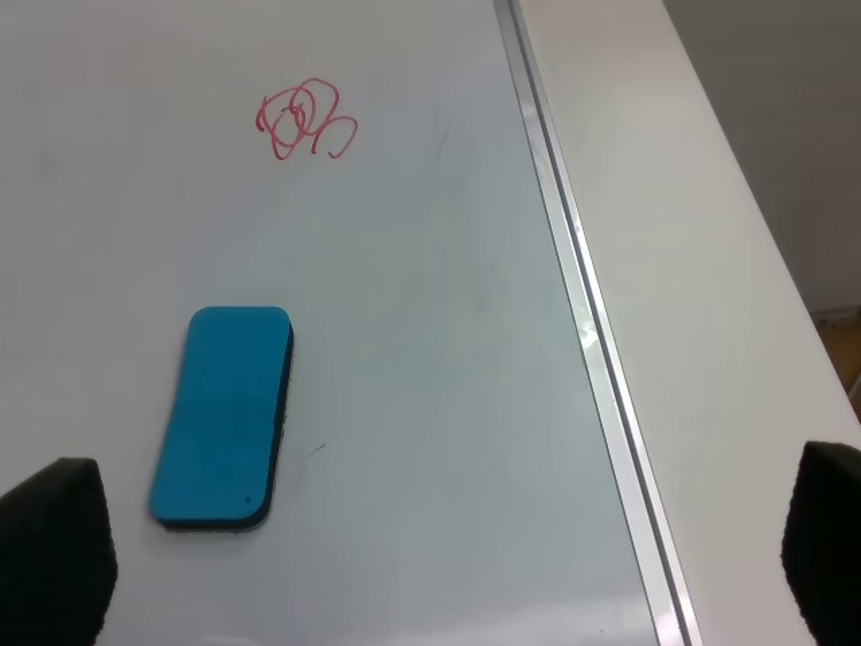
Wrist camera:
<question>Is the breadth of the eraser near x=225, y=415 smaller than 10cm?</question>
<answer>Yes</answer>
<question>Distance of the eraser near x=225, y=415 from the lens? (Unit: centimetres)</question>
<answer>It's 40.7cm away.</answer>
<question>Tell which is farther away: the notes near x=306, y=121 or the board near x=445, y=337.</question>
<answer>the notes</answer>
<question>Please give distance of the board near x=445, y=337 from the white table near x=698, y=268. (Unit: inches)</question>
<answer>approx 6.1in</answer>
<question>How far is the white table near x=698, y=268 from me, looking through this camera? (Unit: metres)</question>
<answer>Roughly 0.478m.</answer>
